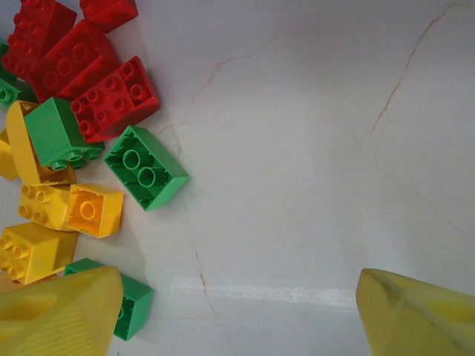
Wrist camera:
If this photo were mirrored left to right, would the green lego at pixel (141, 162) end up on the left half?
No.
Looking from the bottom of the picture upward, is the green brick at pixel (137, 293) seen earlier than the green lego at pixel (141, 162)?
Yes.
